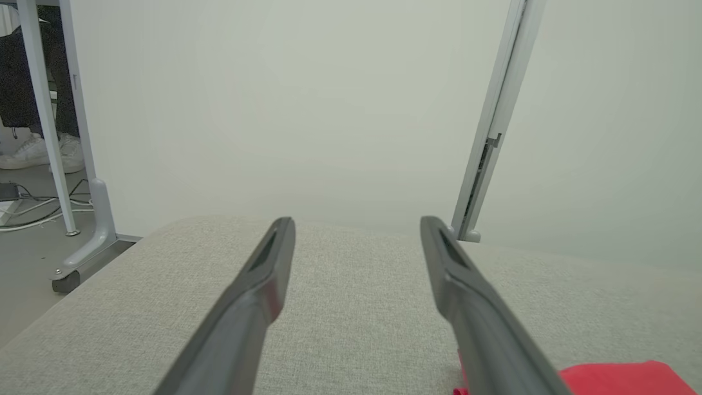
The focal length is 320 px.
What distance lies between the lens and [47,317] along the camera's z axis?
0.283 meters

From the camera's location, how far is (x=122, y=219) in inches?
34.80

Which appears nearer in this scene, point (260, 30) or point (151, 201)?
point (260, 30)

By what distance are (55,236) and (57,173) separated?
9.63 inches

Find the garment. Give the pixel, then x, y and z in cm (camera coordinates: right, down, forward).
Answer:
(629, 392), at (22.9, 16.1, 23.5)

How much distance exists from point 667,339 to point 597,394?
17.1 cm

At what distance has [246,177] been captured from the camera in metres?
0.812

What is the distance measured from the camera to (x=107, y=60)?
0.718 m

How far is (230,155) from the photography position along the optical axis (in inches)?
31.24

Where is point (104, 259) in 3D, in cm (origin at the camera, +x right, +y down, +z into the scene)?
(-69.6, 17.5, 89.7)

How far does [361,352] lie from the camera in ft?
0.879

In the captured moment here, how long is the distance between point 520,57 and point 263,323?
79.4cm

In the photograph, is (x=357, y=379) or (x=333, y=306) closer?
(x=357, y=379)

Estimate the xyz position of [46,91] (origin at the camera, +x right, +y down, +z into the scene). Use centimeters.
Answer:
(-84.3, -29.5, 87.2)

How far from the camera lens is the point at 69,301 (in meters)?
0.305

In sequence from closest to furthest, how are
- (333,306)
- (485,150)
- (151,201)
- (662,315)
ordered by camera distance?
(333,306)
(662,315)
(485,150)
(151,201)

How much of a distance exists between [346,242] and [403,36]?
484 mm

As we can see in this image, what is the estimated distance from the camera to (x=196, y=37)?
693mm
